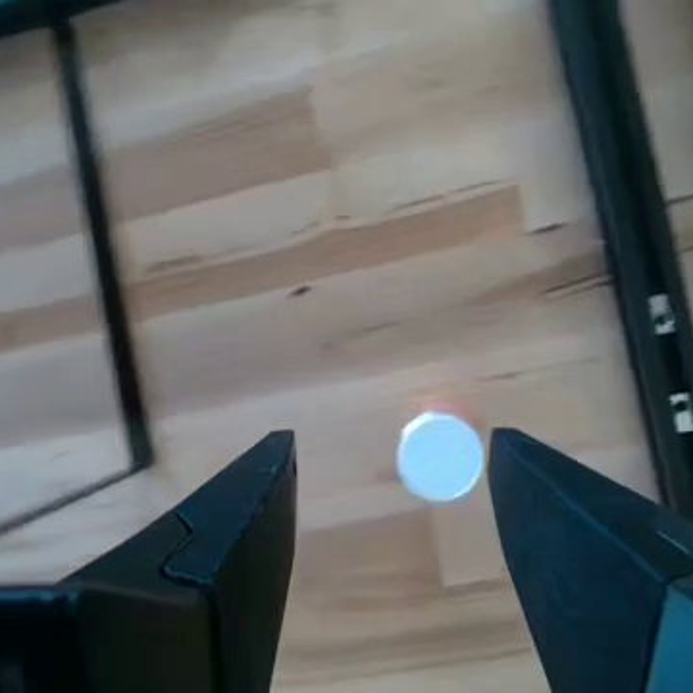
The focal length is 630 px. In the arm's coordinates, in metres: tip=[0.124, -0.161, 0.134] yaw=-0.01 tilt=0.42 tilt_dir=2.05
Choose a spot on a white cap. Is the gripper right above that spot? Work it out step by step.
White cap: at (439, 455)
Spot straight below the gripper: (435, 410)
Gap right in the picture ≈ 0.002 m
Gap up in the picture ≈ -0.013 m
Picture right, in the arm's axes = (cos(yaw), sin(yaw)) = (cos(-0.01), sin(-0.01)) = (1.000, -0.010)
Picture up, in the arm's axes = (-sin(yaw), cos(yaw)) = (0.010, 1.000)
Move = gap right × picture right + gap up × picture up = 0.002 × (1.000, -0.010) + (-0.013) × (0.010, 1.000) = (0.002, -0.013) m
Target = tip + move = (0.124, -0.161) + (0.002, -0.013) = (0.126, -0.174) m
Length of the move = √(0.002² + (-0.013)²) = 0.013 m
Lined up (within 0.02 m)? 0.013 < 0.02, so yes
